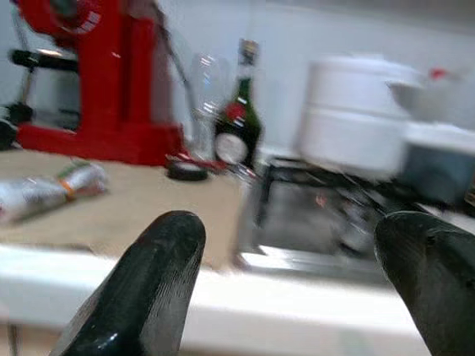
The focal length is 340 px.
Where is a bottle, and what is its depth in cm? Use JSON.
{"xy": [238, 126], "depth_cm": 63.8}
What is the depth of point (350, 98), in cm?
50.7
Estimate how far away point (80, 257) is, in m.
0.250
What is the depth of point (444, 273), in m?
0.071
